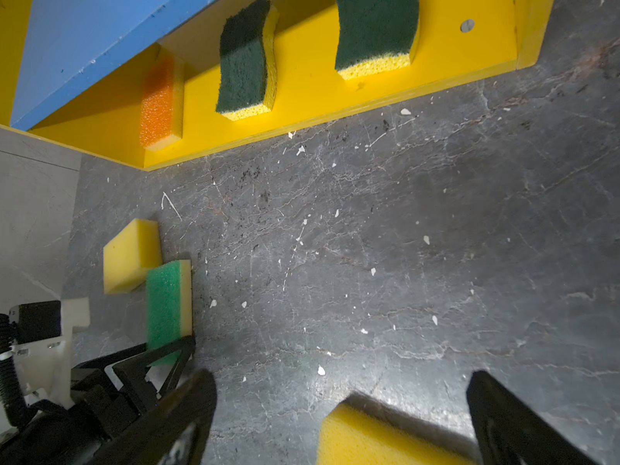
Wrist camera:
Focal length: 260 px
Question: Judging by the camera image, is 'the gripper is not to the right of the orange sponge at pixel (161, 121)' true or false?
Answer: false

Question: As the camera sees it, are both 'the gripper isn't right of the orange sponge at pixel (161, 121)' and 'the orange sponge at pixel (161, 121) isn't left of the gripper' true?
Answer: no

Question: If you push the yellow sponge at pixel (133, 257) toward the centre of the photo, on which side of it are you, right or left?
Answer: left

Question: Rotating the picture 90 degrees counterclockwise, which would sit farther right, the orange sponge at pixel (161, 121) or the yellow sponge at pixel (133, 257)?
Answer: the yellow sponge

